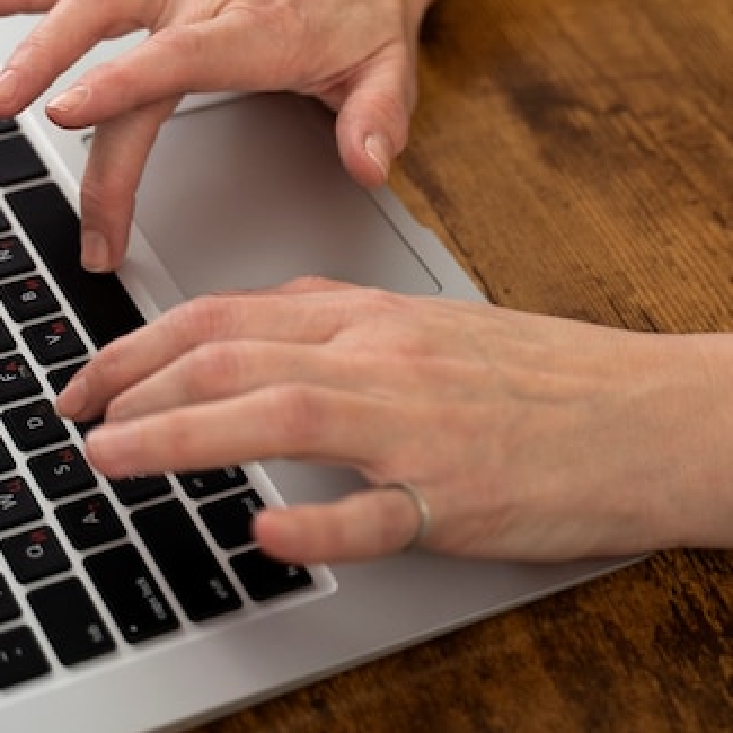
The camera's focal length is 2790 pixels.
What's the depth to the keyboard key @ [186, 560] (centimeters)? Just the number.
96.5

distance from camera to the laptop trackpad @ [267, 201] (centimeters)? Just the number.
110.6

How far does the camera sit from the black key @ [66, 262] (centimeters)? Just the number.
106.8

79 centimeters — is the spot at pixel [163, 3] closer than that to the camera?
nope

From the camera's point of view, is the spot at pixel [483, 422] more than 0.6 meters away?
yep

